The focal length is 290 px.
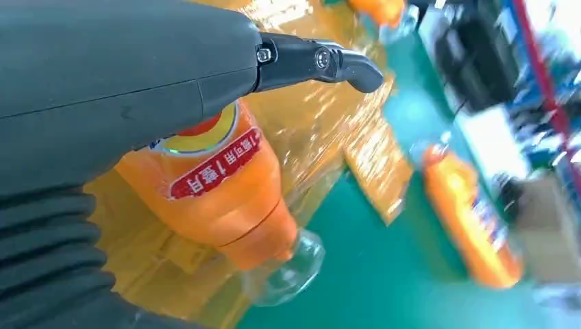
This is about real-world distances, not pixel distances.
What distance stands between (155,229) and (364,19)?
280 millimetres

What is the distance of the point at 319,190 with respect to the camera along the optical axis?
233mm

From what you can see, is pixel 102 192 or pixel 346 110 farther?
pixel 346 110

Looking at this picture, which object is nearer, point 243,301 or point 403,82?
point 243,301

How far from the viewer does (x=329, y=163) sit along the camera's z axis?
0.795 ft

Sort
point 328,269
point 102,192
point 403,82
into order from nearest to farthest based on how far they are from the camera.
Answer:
point 102,192 < point 328,269 < point 403,82

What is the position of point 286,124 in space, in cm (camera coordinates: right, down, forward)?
(-0.6, -3.1, 21.7)

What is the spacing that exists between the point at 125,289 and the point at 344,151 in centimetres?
18.5

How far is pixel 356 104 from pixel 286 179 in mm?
112

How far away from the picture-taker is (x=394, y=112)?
1.032ft

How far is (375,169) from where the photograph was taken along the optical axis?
11.02 inches

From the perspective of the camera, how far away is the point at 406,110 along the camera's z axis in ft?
1.10

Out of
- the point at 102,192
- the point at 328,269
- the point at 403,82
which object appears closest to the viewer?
the point at 102,192

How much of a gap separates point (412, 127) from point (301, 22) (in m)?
0.18

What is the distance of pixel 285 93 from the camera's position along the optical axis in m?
0.22

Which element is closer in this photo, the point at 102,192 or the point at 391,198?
the point at 102,192

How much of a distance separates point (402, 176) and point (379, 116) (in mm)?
69

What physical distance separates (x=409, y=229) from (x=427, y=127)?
0.440 feet

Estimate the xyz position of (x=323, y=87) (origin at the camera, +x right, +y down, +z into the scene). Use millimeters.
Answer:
(24, -66, 246)

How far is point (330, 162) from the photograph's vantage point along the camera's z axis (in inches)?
9.57

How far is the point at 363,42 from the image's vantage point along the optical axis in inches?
11.64

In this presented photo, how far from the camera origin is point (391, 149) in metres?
0.30

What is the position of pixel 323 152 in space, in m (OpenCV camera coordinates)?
(0.023, -0.011, 0.239)
